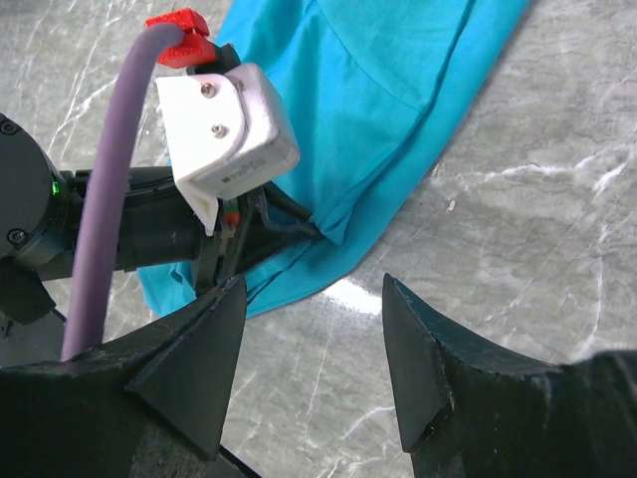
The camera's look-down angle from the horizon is 62 degrees.
